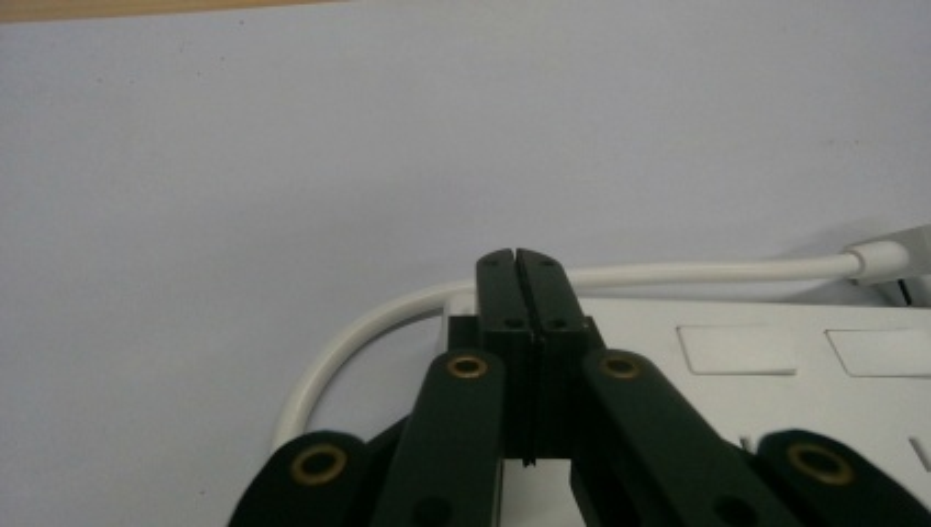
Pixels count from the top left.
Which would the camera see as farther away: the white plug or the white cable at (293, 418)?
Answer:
white plug
